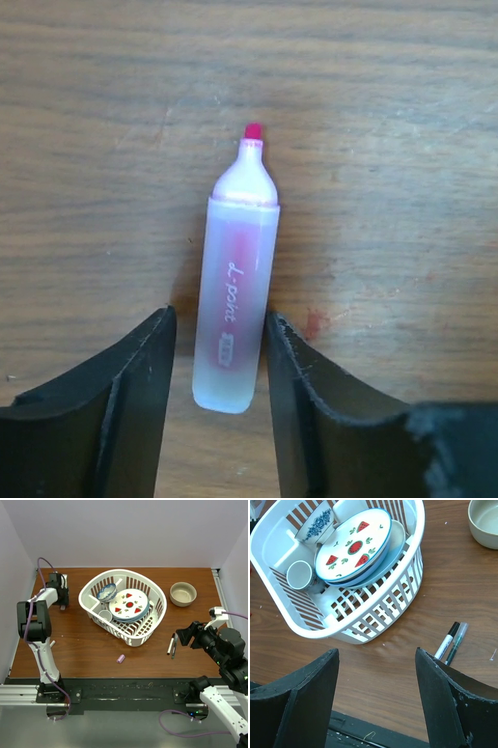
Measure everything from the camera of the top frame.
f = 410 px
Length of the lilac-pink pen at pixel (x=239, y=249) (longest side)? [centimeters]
10.3 centimeters
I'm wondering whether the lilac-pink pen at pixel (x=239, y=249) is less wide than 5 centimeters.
yep
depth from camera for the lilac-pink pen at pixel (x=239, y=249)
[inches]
5.2 inches
